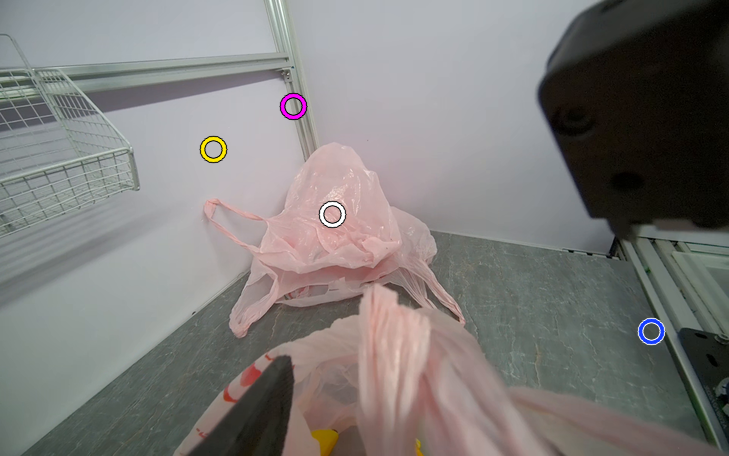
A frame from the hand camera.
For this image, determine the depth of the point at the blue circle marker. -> 13.5 in
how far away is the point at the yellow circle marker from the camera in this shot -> 20.8 in
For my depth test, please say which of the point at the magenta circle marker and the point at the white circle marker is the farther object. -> The point at the magenta circle marker
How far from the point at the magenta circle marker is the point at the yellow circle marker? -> 10.2 in
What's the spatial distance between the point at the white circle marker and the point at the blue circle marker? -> 20.9 in
